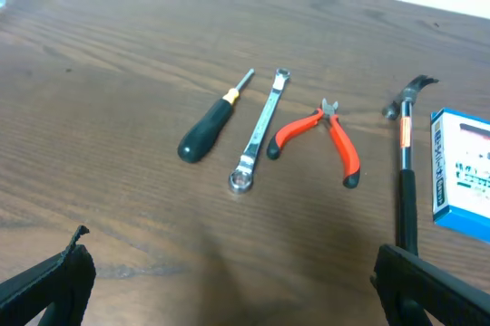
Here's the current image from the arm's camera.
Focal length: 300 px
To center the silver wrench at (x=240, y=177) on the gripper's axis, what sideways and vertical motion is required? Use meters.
right by 0.007, down by 0.042
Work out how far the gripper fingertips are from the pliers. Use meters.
0.243
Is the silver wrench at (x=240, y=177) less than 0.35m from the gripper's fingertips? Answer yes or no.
Yes.
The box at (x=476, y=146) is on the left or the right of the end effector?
right
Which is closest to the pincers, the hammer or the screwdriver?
screwdriver
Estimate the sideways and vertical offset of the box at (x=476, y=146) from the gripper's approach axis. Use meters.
right by 0.225, down by 0.027
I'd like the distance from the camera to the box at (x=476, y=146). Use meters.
0.269
